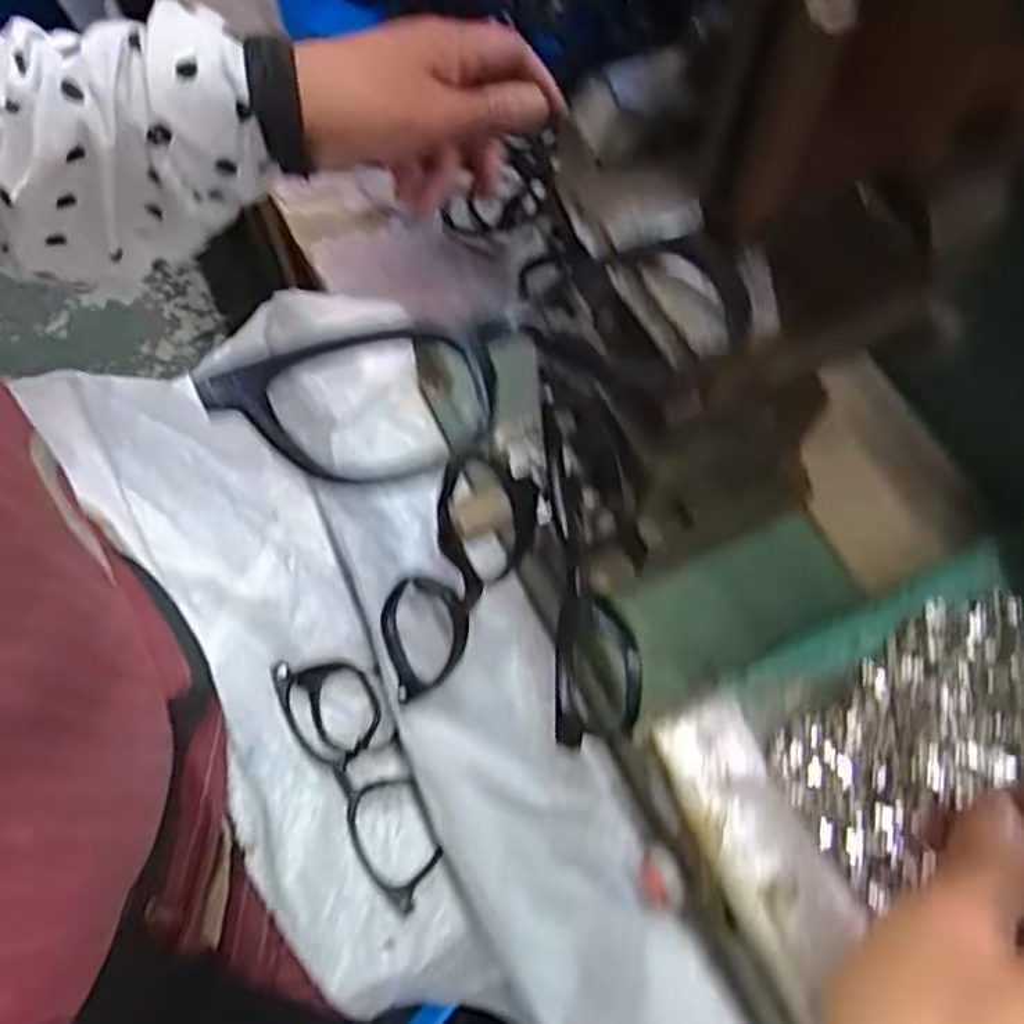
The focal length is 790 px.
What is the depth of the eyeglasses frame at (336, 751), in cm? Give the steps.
Endpoints: (279, 662), (411, 913)
Actual size ≈ 15.0 cm
Apparent size = sqrt((411 - 279)^2 + (913 - 662)^2) = 284 px
Depth = focal length * actual size / apparent size = 790 * 15.0 / 284 = 41.7 cm
